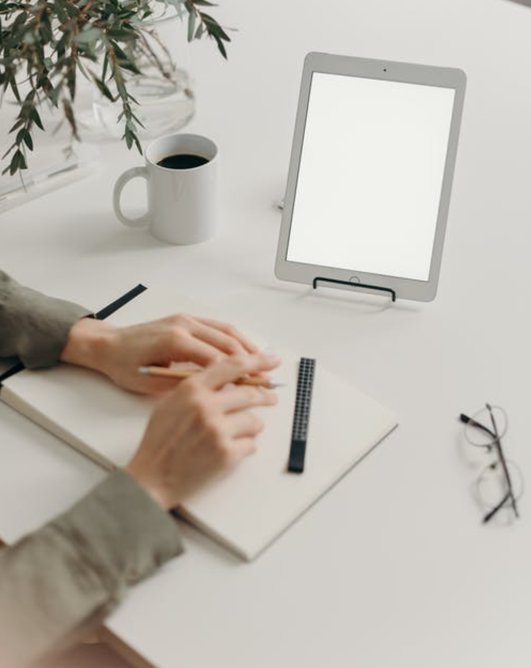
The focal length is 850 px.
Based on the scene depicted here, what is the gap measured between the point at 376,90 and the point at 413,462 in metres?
0.49

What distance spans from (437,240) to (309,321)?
195 millimetres

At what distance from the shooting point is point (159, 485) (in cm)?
85

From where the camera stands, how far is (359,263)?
112 centimetres

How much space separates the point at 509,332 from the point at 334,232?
26 centimetres

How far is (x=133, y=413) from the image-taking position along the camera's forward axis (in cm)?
95

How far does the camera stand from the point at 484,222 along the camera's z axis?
49.4 inches

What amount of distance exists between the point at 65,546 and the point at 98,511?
0.15ft

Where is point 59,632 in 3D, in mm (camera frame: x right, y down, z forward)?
(-182, 264, 753)

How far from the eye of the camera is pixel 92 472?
91 centimetres

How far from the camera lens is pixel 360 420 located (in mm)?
957

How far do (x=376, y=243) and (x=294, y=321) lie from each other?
149 mm

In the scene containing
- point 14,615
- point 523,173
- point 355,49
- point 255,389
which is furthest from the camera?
point 355,49

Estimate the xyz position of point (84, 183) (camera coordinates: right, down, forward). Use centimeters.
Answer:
(-28, -23, 133)

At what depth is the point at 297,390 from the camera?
0.98 m

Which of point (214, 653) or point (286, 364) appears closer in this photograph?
point (214, 653)

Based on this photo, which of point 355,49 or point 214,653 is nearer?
point 214,653

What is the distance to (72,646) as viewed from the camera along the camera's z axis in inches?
33.7

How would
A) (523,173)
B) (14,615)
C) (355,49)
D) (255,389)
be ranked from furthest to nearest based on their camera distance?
(355,49), (523,173), (255,389), (14,615)

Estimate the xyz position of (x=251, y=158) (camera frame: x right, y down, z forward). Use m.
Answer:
(-0.02, -0.28, 1.38)

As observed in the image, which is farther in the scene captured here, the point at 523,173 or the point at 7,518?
the point at 523,173

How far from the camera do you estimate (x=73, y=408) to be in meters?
0.95

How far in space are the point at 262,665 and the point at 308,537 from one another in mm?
140
